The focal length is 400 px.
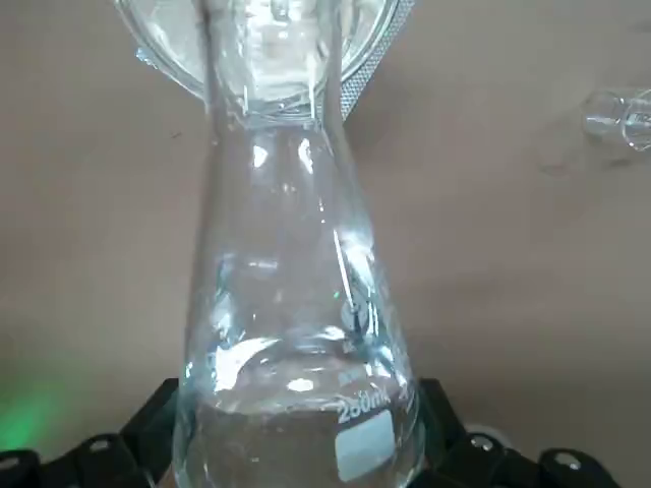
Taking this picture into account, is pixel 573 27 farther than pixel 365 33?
Yes

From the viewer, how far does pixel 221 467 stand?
0.134 metres

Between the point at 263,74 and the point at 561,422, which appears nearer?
the point at 263,74

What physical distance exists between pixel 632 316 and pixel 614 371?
0.087 metres

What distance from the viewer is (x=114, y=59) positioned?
342 millimetres

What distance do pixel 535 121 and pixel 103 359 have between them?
0.545 metres

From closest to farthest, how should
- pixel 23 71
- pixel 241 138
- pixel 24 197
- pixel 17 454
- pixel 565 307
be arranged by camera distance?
pixel 17 454 → pixel 241 138 → pixel 23 71 → pixel 24 197 → pixel 565 307

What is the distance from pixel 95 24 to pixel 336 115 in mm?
233

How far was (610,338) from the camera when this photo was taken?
496 millimetres

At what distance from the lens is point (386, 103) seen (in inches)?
14.55

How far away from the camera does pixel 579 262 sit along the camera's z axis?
0.450 meters

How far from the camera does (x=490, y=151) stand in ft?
1.289

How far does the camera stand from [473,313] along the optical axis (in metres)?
0.470

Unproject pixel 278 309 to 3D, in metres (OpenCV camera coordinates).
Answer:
(-0.031, 0.041, 0.251)

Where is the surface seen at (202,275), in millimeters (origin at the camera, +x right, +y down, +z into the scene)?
(-117, 28, 373)

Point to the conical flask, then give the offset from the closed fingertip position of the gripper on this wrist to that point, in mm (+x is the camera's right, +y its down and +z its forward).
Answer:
(296, 306), offset (-11, -15, 102)

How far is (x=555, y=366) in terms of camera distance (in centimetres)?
51.0

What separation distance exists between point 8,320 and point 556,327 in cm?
64.6
